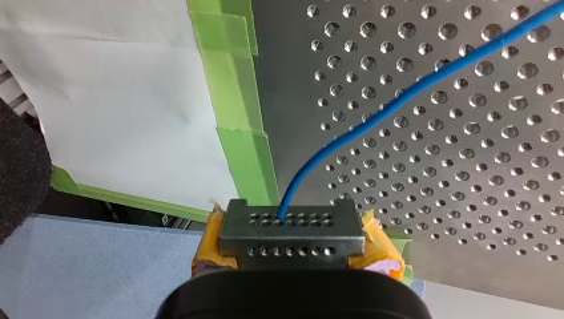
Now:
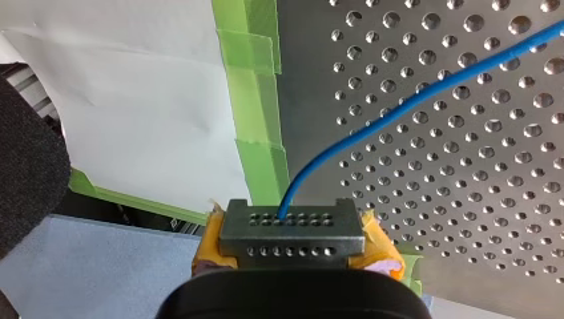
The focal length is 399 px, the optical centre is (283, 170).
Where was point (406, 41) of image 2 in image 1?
[384, 15]
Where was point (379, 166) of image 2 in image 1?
[364, 149]
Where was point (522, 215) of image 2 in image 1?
[511, 193]
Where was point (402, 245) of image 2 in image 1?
[390, 229]
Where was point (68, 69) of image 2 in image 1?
[41, 63]
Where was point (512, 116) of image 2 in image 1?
[497, 89]
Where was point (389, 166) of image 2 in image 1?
[373, 148]
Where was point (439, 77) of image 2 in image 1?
[420, 51]
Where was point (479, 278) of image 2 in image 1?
[470, 260]
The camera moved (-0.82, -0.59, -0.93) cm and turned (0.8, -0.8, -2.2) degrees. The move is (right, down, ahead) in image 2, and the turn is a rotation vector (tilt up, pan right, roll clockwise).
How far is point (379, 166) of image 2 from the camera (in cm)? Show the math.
Match in image 1: (364, 149)
Lens distortion: small
With the camera's turn undone = (364, 149) rotated by (-0.8, 0.8, 2.2) degrees = (370, 158)
Parallax in x = 370 − 379 = -9 px, too small to triangulate
Estimated depth ≈ 28.9 cm
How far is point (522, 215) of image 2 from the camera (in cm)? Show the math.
Match in image 1: (511, 193)
Lens distortion: small
With the camera's turn undone = (511, 193) rotated by (-0.8, 0.8, 2.2) degrees = (518, 208)
Parallax in y = 208 − 215 = -7 px, too small to triangulate
Estimated depth ≈ 27.4 cm
